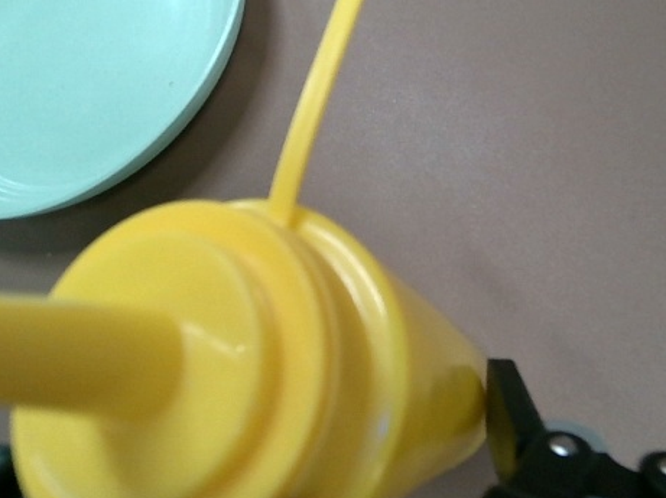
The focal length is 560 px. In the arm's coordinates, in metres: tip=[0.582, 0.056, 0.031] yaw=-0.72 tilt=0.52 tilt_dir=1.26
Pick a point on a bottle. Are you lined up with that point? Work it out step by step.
Bottle: pixel (244, 376)
Going straight down, the gripper lands at: (355, 378)
Offset right in the image ≈ 0.020 m, after correcting for the viewing angle (in raw pixels, the point is left of the landing spot)
Offset up in the image ≈ 0.000 m
Image right, in the arm's axes = (cos(yaw), sin(yaw)) = (cos(-0.72), sin(-0.72)) = (0.752, -0.659)
Image up, in the arm's axes = (-sin(yaw), cos(yaw)) = (0.659, 0.752)
Move = offset right × image right + offset up × image up = 0.020 × (0.752, -0.659) + 0.000 × (0.659, 0.752) = (0.015, -0.013) m
Goal = tip + move = (0.582, 0.056) + (0.015, -0.013) = (0.597, 0.043) m
Distance to move = √(0.015² + (-0.013)²) = 0.01985 m
Lined up (within 0.02 m)? 0.01985 < 0.02, so yes
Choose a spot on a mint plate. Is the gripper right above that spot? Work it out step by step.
Mint plate: pixel (72, 44)
Going straight down, the gripper lands at: (355, 378)
Offset right in the image ≈ -0.158 m
Offset up in the image ≈ 0.162 m
Image right, in the arm's axes = (cos(yaw), sin(yaw)) = (cos(-0.72), sin(-0.72)) = (0.752, -0.659)
Image up, in the arm's axes = (-sin(yaw), cos(yaw)) = (0.659, 0.752)
Move = offset right × image right + offset up × image up = -0.158 × (0.752, -0.659) + 0.162 × (0.659, 0.752) = (-0.012, 0.226) m
Goal = tip + move = (0.582, 0.056) + (-0.012, 0.226) = (0.570, 0.282) m
Distance to move = √((-0.012)² + 0.226²) = 0.226 m
Lined up (within 0.02 m)? 0.226 ≥ 0.02, so no
